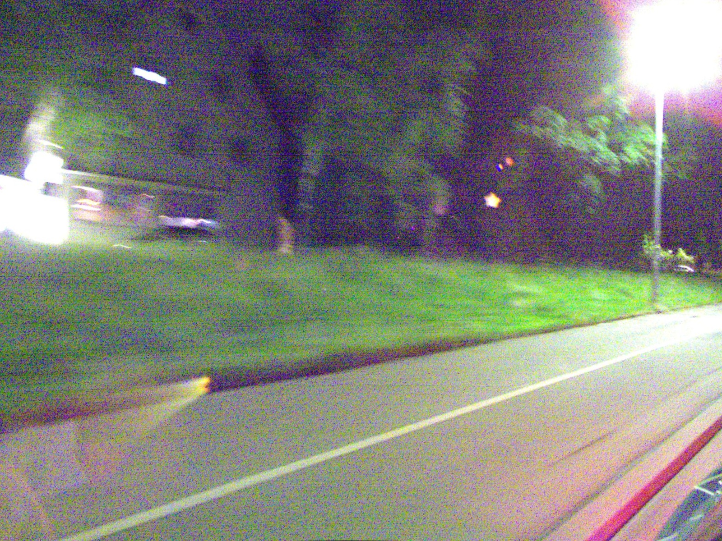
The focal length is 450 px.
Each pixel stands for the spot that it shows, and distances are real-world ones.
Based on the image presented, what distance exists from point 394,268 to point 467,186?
27.9 ft

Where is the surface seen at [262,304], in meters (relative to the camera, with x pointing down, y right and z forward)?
(0.53, -1.55, 7.03)

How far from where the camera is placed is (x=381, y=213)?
696 inches

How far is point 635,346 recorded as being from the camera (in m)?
7.94

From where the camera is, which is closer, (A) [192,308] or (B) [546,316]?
(A) [192,308]

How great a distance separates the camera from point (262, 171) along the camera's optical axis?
22.5 metres

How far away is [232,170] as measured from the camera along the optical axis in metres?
21.4

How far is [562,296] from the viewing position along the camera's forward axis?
11.9 metres

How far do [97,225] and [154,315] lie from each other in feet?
46.9

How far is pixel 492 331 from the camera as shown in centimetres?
802

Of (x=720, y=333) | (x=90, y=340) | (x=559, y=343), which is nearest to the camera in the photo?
(x=90, y=340)

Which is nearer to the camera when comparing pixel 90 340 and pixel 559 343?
pixel 90 340

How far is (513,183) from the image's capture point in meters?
17.8

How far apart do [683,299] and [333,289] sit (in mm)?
14049

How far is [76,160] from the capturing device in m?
17.1

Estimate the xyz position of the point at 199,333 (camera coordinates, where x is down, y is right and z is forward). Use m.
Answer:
(0.78, -2.07, 5.68)

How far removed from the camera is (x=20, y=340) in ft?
14.8

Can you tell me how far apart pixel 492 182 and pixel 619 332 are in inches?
382

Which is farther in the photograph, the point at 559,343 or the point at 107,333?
the point at 559,343

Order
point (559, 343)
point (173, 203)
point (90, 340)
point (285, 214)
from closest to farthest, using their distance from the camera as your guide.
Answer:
point (90, 340) → point (559, 343) → point (173, 203) → point (285, 214)

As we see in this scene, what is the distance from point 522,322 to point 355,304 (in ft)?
12.3

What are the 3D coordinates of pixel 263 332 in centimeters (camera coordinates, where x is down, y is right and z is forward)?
(81, -133, 609)

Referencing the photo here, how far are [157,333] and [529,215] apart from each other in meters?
17.1
